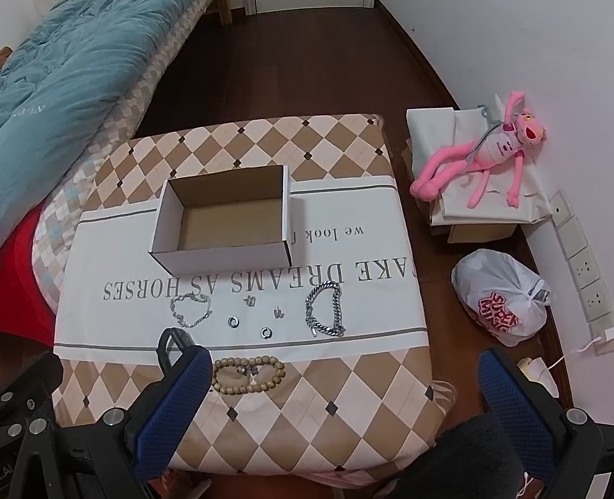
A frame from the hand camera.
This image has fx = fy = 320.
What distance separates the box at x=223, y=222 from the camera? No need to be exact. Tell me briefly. The camera is 462 mm from the box at x=223, y=222.
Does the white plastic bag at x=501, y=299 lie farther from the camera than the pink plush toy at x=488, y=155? No
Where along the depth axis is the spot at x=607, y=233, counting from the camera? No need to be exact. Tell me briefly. 475 mm from the camera.
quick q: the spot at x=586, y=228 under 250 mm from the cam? No
